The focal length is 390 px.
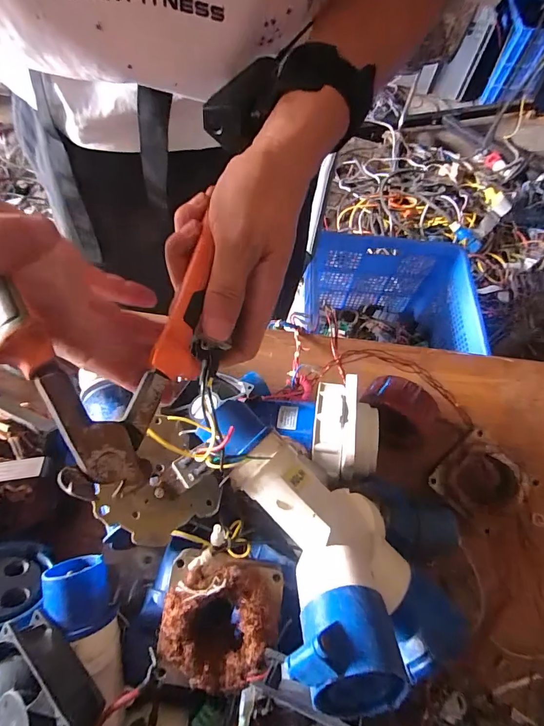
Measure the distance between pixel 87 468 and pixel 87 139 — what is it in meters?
0.373

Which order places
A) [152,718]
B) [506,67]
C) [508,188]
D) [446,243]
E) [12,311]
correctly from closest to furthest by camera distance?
[12,311], [152,718], [446,243], [508,188], [506,67]

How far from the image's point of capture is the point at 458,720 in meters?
0.341

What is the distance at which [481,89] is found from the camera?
196.4cm

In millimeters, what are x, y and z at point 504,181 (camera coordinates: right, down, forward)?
(998, -776, 1657)

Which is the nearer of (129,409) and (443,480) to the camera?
(129,409)

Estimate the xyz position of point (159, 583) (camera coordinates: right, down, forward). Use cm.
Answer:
(-9.8, 19.3, 33.8)

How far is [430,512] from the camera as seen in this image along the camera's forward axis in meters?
0.391

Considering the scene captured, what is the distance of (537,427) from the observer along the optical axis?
19.00 inches

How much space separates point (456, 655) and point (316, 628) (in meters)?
0.245

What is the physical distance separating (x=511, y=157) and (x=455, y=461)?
1881 mm

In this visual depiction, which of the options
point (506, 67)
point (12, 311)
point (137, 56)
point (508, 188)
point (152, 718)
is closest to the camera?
point (12, 311)

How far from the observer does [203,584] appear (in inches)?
10.37

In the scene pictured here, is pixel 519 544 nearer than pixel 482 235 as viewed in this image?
Yes

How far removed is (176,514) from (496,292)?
144.2cm

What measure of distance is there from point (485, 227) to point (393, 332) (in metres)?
0.670

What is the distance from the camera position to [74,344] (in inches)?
7.53

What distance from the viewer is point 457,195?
1550 mm

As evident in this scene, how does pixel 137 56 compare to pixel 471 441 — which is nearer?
pixel 137 56

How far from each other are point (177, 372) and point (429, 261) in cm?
139.5

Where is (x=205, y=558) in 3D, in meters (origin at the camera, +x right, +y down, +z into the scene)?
(-0.046, 0.136, 0.269)

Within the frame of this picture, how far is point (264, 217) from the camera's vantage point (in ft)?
0.660

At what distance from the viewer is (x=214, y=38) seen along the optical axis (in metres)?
0.239
